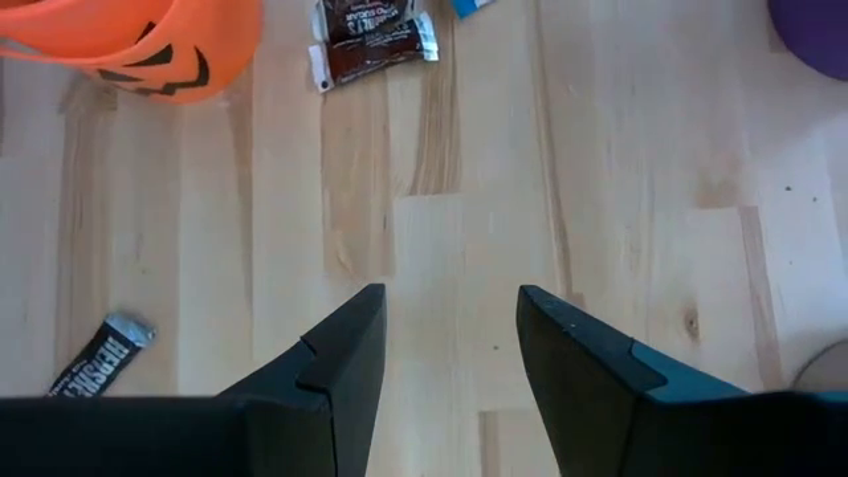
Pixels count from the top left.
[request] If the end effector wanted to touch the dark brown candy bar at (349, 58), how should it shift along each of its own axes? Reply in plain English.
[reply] The gripper should go 56mm left, 65mm up and 193mm forward.
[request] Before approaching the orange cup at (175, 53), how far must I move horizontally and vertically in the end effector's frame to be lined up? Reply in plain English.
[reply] Aligning the claw with the orange cup at (175, 53) in the gripper's frame takes 137mm left and 66mm up.
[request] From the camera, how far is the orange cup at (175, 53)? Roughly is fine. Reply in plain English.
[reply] It's about 220mm away.
